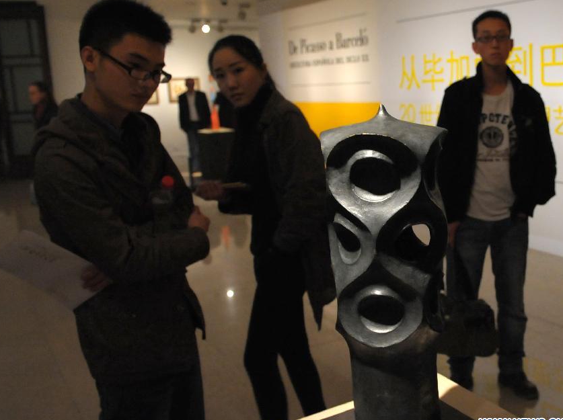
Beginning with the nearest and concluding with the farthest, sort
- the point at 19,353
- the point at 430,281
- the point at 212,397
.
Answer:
the point at 430,281 < the point at 212,397 < the point at 19,353

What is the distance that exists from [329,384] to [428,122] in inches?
135

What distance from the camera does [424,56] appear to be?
5594mm

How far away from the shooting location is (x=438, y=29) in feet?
17.6

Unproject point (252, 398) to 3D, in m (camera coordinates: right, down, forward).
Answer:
(-0.14, 0.89, 2.76)

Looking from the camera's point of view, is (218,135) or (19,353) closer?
(19,353)

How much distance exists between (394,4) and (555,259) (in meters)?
3.04

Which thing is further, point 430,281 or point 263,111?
point 263,111

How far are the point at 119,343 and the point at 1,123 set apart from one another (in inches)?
553

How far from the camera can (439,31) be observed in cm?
534

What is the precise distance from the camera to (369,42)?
657 cm

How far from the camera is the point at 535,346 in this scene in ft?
9.96

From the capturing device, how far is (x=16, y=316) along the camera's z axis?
13.0 feet

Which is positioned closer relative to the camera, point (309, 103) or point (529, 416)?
point (529, 416)

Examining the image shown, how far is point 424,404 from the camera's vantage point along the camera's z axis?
1.17m

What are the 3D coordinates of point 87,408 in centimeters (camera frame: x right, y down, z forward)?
(-91, 93, 276)

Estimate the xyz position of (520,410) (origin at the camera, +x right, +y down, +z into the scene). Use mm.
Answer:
(1000, 840, 2447)

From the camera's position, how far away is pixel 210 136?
7919 mm

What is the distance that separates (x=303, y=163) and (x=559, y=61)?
3283 mm

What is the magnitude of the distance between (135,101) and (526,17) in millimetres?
3974

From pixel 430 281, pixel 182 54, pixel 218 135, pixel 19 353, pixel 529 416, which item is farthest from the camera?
pixel 182 54

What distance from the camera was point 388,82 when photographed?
627 cm

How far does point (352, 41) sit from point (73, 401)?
5374 mm
